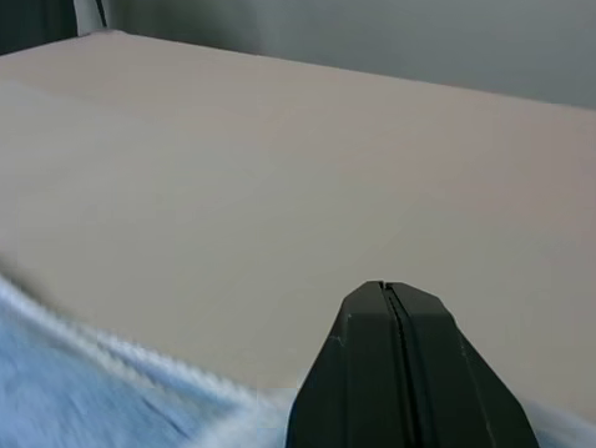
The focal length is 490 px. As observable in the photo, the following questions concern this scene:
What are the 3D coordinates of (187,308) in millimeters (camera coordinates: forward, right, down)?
(183, -40, 31)

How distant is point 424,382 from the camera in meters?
0.064

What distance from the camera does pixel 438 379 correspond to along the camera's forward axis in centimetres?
6.3

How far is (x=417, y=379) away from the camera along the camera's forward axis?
6.4 centimetres

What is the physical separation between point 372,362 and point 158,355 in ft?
0.359

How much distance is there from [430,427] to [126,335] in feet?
0.444

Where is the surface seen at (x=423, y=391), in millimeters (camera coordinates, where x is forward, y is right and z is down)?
(62, 16, 22)

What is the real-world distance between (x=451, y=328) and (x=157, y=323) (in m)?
0.128

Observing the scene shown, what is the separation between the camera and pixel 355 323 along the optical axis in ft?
0.239

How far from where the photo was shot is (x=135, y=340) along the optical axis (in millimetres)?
167

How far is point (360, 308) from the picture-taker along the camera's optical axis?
7.7 cm

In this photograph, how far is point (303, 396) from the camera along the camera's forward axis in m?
0.065

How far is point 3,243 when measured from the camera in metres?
0.234

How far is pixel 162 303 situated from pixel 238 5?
785 millimetres

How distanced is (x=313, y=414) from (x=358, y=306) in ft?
0.068

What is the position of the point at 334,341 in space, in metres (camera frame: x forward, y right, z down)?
(0.072, 0.006, 0.017)

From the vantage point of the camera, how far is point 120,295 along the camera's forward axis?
193 millimetres

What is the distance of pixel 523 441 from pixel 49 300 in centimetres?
18.3
